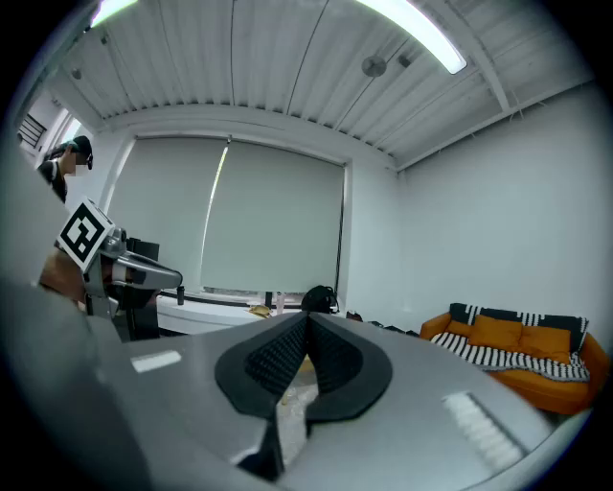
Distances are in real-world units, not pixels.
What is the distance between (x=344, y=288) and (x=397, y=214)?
1446mm

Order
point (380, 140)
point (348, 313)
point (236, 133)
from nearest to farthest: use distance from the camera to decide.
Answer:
point (348, 313)
point (236, 133)
point (380, 140)

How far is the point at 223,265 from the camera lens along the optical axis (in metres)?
1.52

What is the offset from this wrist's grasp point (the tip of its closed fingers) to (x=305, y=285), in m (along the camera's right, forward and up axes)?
(-0.036, 1.720, -0.491)

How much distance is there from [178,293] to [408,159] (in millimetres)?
3633

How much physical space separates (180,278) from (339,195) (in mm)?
2115

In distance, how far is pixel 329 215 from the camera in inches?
77.80

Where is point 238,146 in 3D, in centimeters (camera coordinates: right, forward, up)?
(-92.4, 160.8, 129.2)

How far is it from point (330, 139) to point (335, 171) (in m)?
0.47

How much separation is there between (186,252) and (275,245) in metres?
1.08

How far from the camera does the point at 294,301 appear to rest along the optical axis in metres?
1.89

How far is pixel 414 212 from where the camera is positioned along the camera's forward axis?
1.92 meters

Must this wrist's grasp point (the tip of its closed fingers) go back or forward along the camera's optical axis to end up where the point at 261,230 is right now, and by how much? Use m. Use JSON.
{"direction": "forward", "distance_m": 1.575}

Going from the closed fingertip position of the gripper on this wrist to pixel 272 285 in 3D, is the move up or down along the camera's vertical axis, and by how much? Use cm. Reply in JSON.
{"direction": "down", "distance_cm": 45.9}

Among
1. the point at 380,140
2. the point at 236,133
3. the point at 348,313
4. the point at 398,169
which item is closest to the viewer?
the point at 348,313

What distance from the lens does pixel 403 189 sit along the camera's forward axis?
2.09 m

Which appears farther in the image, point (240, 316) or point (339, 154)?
point (339, 154)

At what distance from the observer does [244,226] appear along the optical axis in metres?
1.62

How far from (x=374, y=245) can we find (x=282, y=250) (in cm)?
123.3

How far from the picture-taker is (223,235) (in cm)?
153.8

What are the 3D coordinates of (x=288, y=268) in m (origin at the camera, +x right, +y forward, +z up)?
(-0.243, 1.767, -0.320)

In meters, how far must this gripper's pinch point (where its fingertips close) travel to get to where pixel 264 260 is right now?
1.66

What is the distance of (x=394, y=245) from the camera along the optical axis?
201.3 centimetres

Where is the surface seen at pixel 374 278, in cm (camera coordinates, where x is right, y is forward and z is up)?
(89.7, 185.0, -48.3)

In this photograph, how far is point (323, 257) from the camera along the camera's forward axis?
6.309 ft

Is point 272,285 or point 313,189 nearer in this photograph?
point 272,285

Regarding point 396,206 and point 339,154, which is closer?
point 339,154
